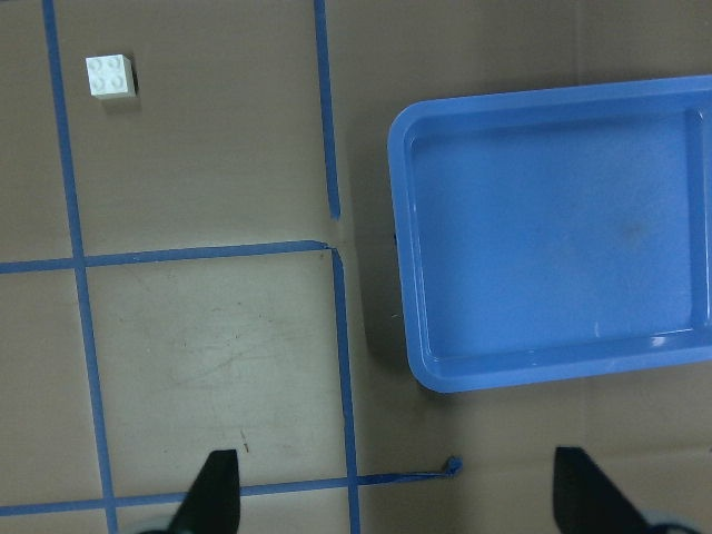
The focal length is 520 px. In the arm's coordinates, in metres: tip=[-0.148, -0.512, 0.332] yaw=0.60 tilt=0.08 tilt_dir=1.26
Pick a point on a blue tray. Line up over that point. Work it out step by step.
Blue tray: pixel (552, 206)
Where the gripper would land: (353, 305)
Error right in the picture ≈ 0.194 m
Error up in the picture ≈ 0.091 m
Picture right, in the arm's axes = (cos(yaw), sin(yaw)) = (cos(0.60), sin(0.60)) = (0.825, 0.565)
Picture up, in the arm's axes = (-sin(yaw), cos(yaw)) = (-0.565, 0.825)
Move = error right · picture right + error up · picture up = 0.194 · (0.825, 0.565) + 0.091 · (-0.565, 0.825) = (0.109, 0.185) m
New position = tip + move = (-0.148, -0.512) + (0.109, 0.185) = (-0.039, -0.327) m
Distance to move = √(0.109² + 0.185²) = 0.215 m
Lined up already (within 0.02 m)? 0.215 ≥ 0.02, so no
